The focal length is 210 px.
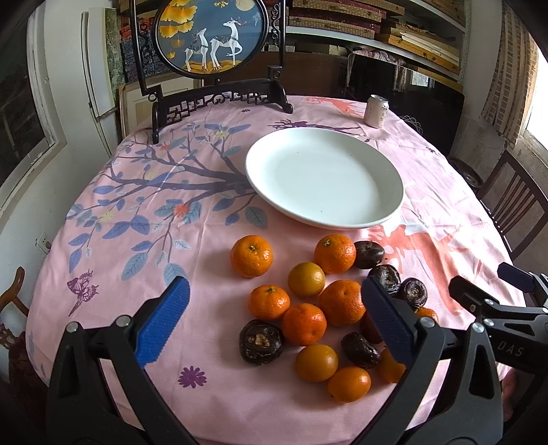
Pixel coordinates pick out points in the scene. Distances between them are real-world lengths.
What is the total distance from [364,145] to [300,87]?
93.9cm

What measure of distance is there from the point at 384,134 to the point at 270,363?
0.557m

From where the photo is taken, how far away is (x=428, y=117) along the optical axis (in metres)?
1.035

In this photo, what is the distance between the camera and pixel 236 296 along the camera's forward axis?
8.02 inches

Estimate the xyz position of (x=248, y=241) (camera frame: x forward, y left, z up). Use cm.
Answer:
(21.4, 2.7, -2.5)

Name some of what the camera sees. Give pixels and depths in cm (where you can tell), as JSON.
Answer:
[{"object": "empty white plate", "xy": [394, 184], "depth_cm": 29.9}, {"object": "black stand", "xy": [212, 37]}]

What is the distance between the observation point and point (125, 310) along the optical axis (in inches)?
6.93

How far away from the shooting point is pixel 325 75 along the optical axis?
100.9cm

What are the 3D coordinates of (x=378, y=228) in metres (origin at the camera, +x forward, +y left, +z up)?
(0.269, -0.146, -0.016)

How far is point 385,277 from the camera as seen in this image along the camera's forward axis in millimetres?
200

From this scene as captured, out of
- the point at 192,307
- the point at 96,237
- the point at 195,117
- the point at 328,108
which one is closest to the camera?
the point at 192,307

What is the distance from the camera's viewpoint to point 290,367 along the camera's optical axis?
6.09 inches

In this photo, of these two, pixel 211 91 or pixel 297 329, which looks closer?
pixel 297 329

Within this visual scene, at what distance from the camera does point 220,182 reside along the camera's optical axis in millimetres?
324

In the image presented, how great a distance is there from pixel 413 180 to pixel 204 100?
548mm

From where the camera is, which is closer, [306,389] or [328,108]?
[306,389]

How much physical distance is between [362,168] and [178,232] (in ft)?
1.058

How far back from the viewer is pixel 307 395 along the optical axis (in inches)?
5.28
